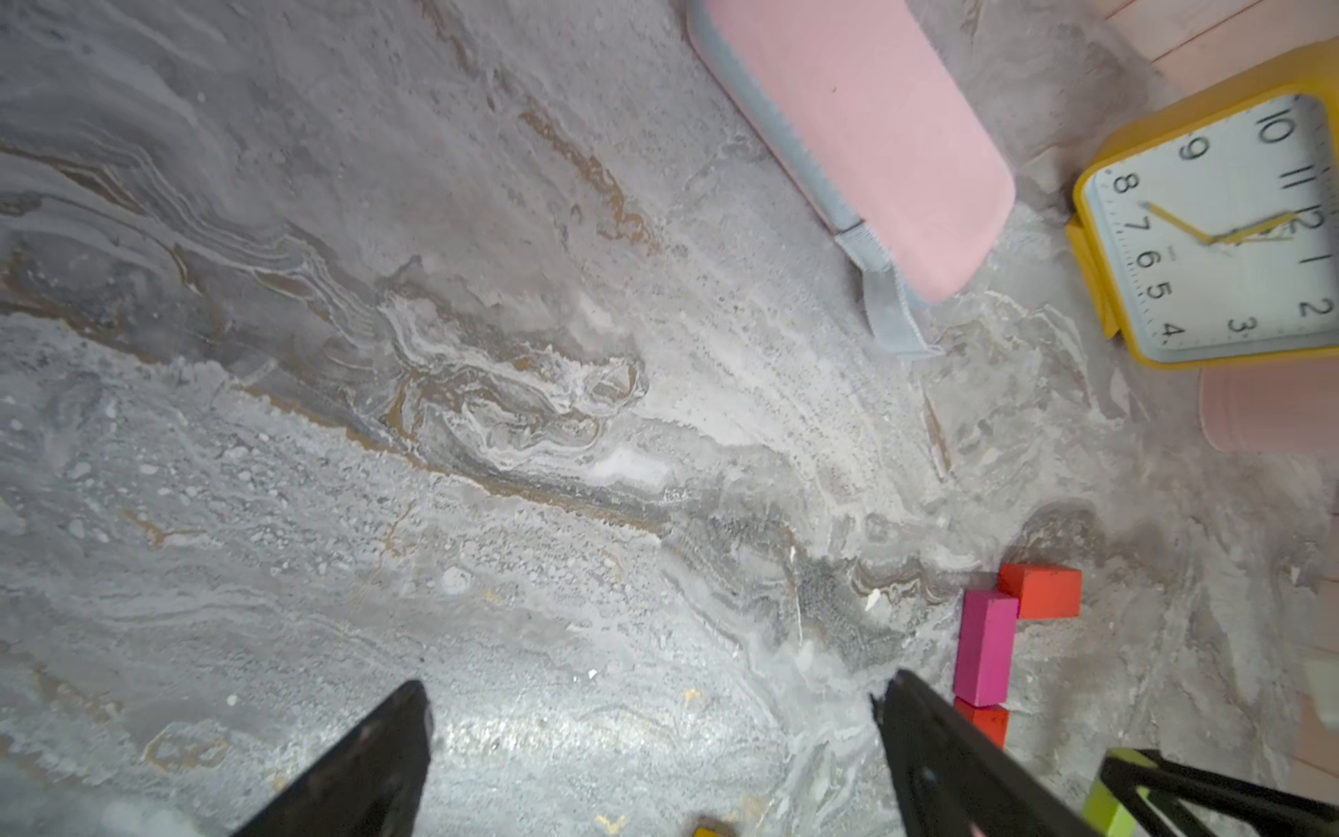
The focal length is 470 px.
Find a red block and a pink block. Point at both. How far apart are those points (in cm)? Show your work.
Red block: pixel (1048, 588), depth ~ 29.1 cm
Pink block: pixel (987, 605), depth ~ 27.3 cm
Difference in the image plane ~ 5.1 cm
Depth difference = 29.1 - 27.3 = 1.8 cm
Straight-line distance = sqrt(difference in the image plane**2 + depth difference**2) = sqrt(5.1**2 + 1.8**2) = 5.4 cm
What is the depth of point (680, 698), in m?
0.219
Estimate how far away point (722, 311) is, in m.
0.217
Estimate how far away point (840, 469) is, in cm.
24.7
